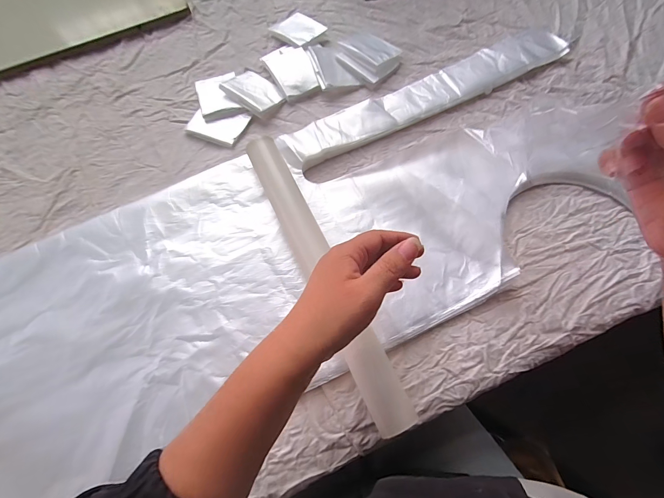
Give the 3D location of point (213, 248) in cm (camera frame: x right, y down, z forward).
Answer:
(-14.5, -0.1, 39.8)

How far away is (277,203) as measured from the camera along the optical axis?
38.9cm

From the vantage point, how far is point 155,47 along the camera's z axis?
1.789ft

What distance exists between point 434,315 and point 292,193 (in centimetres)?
21.4

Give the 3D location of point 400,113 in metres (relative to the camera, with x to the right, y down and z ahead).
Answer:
(0.095, -0.189, 0.453)

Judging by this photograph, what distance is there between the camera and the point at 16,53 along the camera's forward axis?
1.841 ft

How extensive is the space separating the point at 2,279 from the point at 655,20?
38.98 inches

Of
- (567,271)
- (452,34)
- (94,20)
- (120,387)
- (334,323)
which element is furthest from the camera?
(94,20)

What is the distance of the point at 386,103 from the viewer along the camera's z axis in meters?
0.46

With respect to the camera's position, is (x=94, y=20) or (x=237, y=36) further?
(x=94, y=20)

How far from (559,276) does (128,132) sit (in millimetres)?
609

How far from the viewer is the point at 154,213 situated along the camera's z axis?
41.3 centimetres

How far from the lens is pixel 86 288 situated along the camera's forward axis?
387mm

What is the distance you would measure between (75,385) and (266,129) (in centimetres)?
38.8

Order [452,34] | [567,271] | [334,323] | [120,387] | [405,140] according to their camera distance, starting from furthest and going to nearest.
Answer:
[452,34], [405,140], [567,271], [120,387], [334,323]

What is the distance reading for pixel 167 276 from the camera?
384mm

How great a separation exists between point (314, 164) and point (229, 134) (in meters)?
0.14

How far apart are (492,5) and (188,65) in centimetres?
51.4

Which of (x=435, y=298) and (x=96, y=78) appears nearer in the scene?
(x=435, y=298)

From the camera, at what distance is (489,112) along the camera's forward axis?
458 mm

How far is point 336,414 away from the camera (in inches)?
13.24

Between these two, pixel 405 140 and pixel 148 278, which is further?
pixel 405 140

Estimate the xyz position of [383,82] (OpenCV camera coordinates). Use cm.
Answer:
(7.8, -25.3, 49.5)
